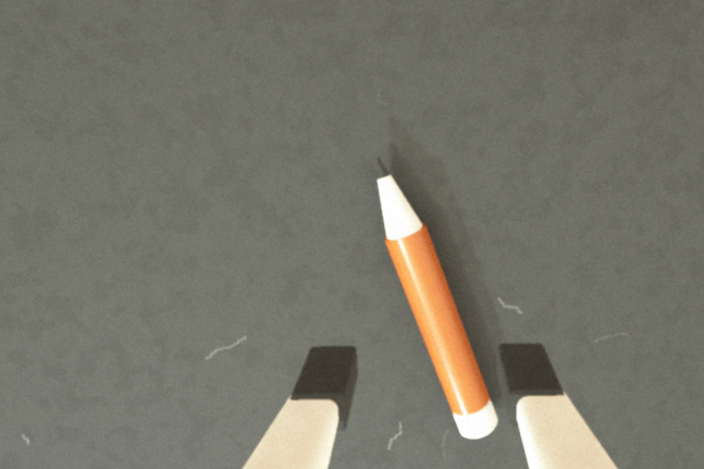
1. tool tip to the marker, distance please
4.3 inches
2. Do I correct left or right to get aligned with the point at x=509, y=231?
right
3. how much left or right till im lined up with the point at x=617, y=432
right 3.3 inches
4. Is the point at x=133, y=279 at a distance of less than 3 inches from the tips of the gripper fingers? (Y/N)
N
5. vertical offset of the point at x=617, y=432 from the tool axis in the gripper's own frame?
down 3.8 inches
